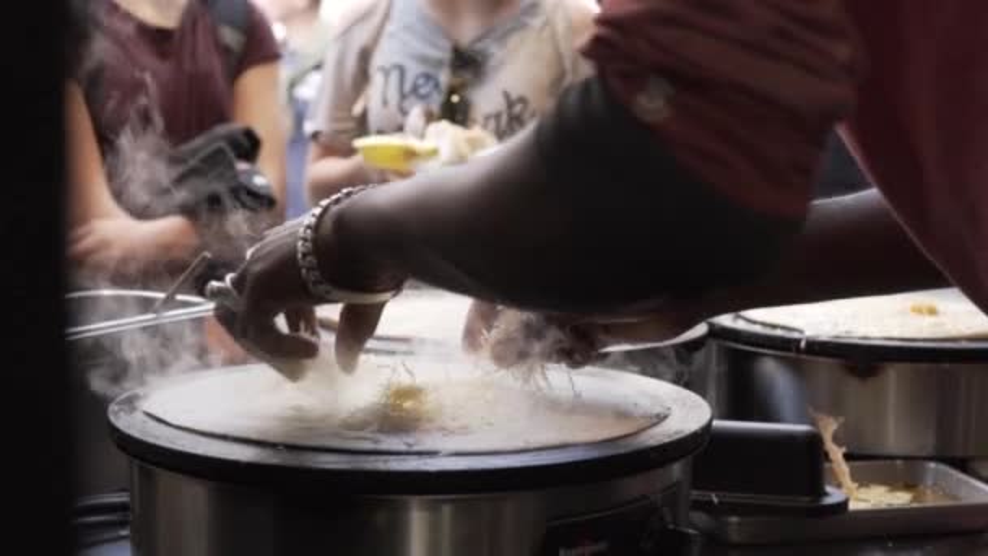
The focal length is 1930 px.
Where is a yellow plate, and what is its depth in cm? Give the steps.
Position in the image: (394, 152)
Endpoints: (353, 145), (437, 153)
Apparent size = √((437 - 353)² + (153 - 145)²) = 84 px
Physical size ≈ 10.5 cm
Distance = focal length × physical size / apparent size = 1930 × 10.5 / 84 = 241.2 cm
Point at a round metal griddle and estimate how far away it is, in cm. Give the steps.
Position in the image: (411, 467)
Endpoints: (134, 457), (704, 443)
Apparent size = √((704 - 134)² + (457 - 443)²) = 570 px
Physical size ≈ 39.0 cm
Distance = focal length × physical size / apparent size = 1930 × 39.0 / 570 = 132.1 cm
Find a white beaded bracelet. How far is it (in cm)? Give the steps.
Position in the image: (312, 260)
Endpoints: (316, 207), (342, 301)
Apparent size = √((342 - 316)² + (301 - 207)²) = 98 px
Physical size ≈ 6.5 cm
Distance = focal length × physical size / apparent size = 1930 × 6.5 / 98 = 128.0 cm
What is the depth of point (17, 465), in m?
0.781
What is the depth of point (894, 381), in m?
1.950
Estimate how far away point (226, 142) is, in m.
2.328
